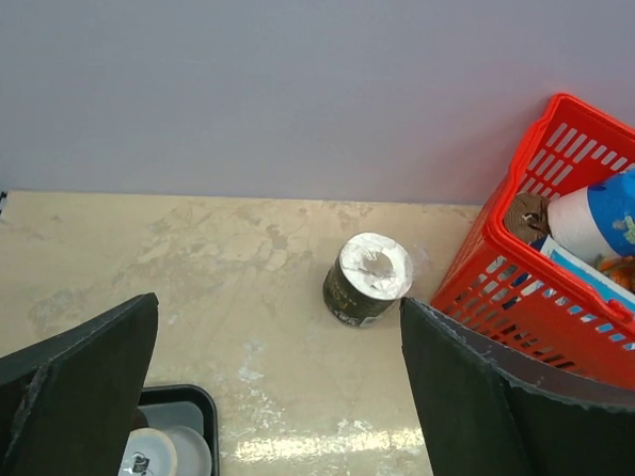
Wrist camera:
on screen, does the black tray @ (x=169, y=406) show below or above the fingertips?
Below
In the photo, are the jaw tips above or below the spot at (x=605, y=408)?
Above
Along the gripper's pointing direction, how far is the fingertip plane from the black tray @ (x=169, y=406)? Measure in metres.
Roughly 0.100m
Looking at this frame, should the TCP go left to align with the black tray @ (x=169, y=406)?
Yes
